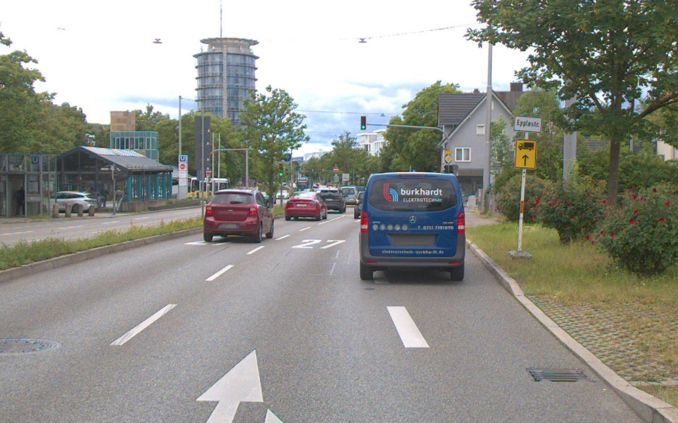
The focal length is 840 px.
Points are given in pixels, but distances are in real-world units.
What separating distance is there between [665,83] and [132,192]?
2006 inches

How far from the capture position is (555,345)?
8381 mm

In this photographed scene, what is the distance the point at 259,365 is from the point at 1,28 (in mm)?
42241

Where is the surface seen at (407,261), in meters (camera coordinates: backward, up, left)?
(-13.72, -0.77, -1.12)

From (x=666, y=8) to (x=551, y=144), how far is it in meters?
34.3

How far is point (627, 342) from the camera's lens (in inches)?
334

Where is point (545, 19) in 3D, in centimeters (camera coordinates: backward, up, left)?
(-1568, 348, -393)

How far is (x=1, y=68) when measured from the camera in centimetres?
5027

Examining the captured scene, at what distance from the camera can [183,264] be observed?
57.2 ft

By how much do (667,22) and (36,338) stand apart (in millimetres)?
11547

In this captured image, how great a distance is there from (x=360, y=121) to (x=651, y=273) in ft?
141

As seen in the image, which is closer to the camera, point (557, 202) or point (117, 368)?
point (117, 368)

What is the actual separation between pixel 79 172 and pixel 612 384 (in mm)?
58428

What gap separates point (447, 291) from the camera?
1313 centimetres

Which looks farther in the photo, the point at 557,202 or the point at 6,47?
the point at 6,47

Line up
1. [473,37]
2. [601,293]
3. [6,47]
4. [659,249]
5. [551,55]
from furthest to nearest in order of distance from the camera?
[6,47] → [473,37] → [551,55] → [659,249] → [601,293]

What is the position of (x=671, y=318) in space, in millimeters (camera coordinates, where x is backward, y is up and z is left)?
(-9700, -1203, -3905)

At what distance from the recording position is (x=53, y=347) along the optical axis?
27.2 feet

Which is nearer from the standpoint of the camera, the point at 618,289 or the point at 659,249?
the point at 618,289

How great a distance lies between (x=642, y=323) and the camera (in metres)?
9.53

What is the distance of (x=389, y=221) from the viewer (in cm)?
1381

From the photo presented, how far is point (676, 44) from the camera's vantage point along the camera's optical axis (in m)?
15.7

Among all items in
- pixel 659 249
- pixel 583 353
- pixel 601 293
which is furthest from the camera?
pixel 659 249
